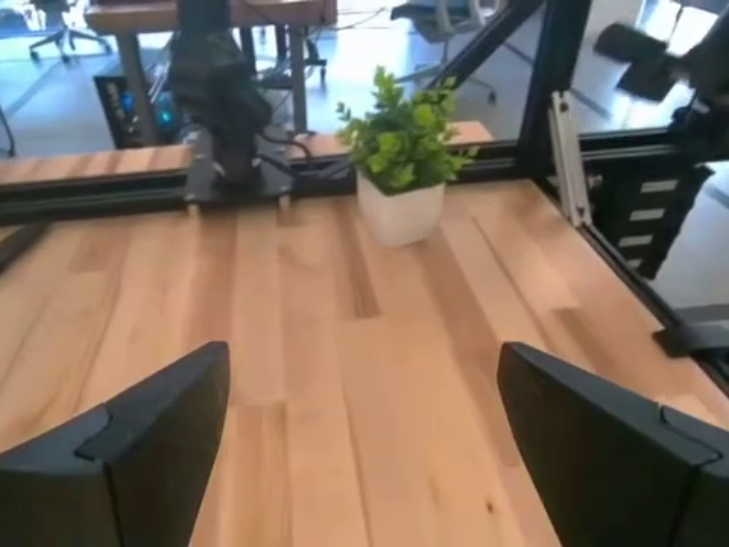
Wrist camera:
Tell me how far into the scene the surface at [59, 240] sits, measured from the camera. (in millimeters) 522 mm
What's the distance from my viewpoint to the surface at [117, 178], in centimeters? 59.7 cm
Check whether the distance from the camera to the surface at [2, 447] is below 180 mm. no
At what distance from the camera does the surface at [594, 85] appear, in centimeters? 314.1 cm
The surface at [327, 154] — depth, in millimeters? 646 mm
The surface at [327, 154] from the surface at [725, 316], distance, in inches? 60.5 in
